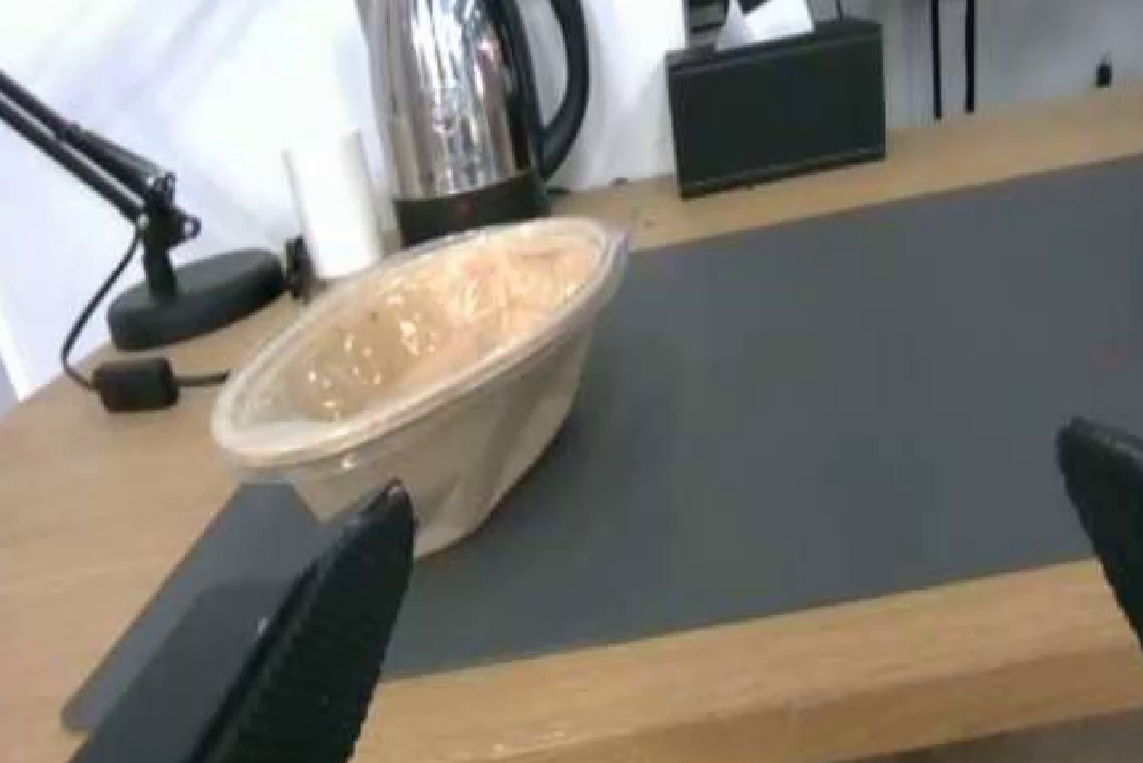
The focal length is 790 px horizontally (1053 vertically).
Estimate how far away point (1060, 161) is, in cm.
62.8
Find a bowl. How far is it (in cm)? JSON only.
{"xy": [427, 322], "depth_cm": 40.8}
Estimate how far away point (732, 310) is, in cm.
48.5
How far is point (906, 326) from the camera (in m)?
0.418
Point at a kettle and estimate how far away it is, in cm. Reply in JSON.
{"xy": [471, 153], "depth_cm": 71.1}
